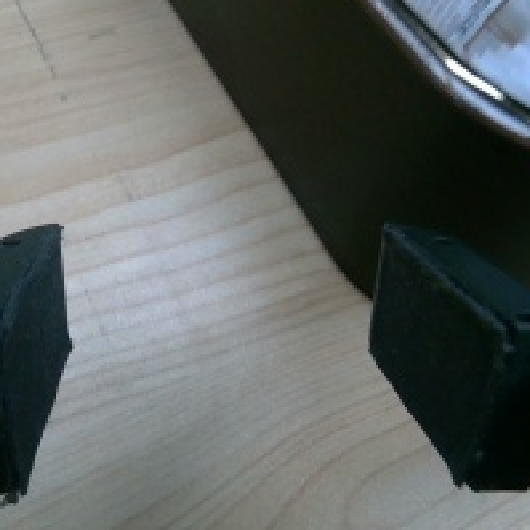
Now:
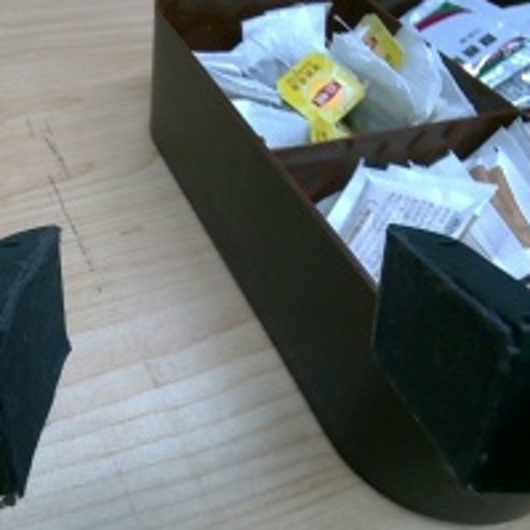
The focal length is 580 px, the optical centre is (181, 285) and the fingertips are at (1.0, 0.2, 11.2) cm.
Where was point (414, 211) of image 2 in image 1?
out of view
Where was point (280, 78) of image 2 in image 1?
out of view
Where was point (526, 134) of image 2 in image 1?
out of view
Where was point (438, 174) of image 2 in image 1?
out of view
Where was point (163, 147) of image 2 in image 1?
out of view
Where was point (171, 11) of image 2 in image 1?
out of view
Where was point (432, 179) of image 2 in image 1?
out of view
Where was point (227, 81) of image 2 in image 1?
out of view
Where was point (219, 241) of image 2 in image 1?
[206, 45]
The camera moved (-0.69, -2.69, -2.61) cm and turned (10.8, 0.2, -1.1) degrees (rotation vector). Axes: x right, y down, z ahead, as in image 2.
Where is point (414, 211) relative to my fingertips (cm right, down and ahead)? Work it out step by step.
Same point in image 1: out of view, so can't triangulate
Depth by eye ~ 19.3 cm
Right of the camera = (x - centre x) * depth / focal length = (414 - 181) * 19.3 / 580 = 7.8 cm
Down from the camera = (y - centre y) * depth / focal length = (211 - 285) * 19.3 / 580 = -2.5 cm
From the fingertips = (right, down, depth) - fingertips = (7.8, -2.5, 19.3) - (1.0, 0.2, 11.2) = (6.8, -2.7, 8.1) cm
Would closing now pinch that exact spot? no
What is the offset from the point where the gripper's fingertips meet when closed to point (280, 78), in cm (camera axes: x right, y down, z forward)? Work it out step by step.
Same point in image 1: out of view, so can't triangulate
Depth by eye ~ 25.1 cm
Right of the camera = (x - centre x) * depth / focal length = (280 - 181) * 25.1 / 580 = 4.3 cm
Down from the camera = (y - centre y) * depth / focal length = (78 - 285) * 25.1 / 580 = -9.0 cm
From the fingertips = (right, down, depth) - fingertips = (4.3, -9.0, 25.1) - (1.0, 0.2, 11.2) = (3.3, -9.2, 13.9) cm
Would closing now pinch that exact spot? no
